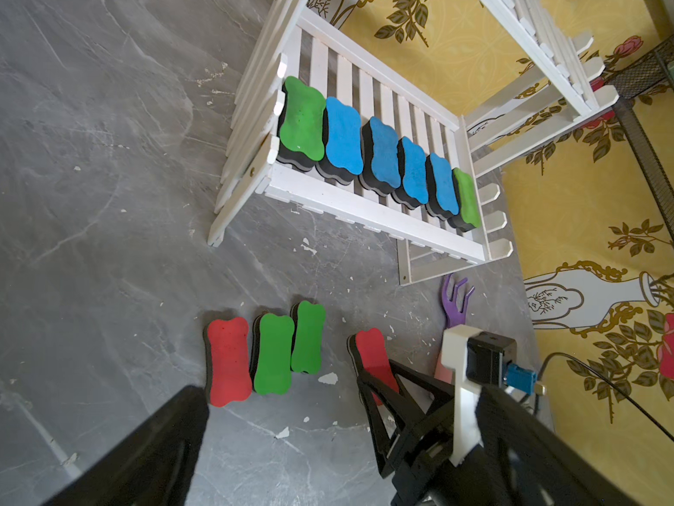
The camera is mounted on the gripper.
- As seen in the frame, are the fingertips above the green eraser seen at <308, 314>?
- No.
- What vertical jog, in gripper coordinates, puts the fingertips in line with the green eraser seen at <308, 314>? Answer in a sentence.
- Move the gripper 13.2 cm down.
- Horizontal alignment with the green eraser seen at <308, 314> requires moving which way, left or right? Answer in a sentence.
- That's left.
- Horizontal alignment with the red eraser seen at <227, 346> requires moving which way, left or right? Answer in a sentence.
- That's left.
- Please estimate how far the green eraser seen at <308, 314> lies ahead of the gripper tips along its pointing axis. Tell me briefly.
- Estimated 19.6 cm.
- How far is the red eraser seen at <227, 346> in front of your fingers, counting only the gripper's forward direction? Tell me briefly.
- About 13.8 cm.
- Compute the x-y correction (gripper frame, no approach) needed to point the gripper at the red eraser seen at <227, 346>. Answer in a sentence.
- You'd move 10.3 cm left and 11.9 cm down.
